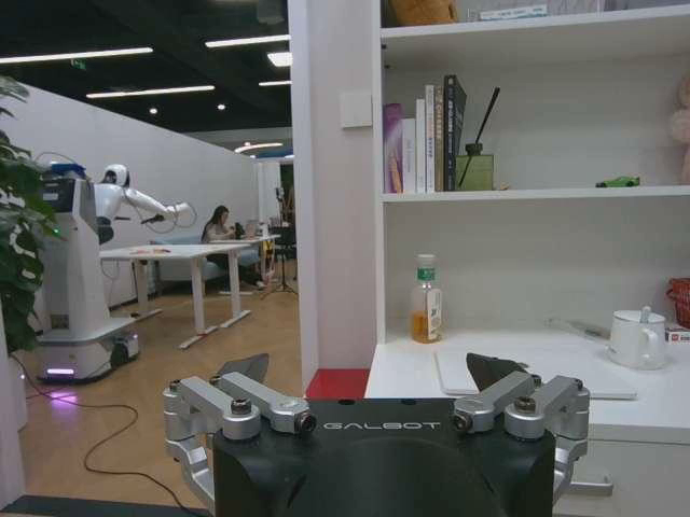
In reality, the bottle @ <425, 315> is 69 mm wide.
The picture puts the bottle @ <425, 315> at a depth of 973 mm.
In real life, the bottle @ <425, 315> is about 204 mm long.
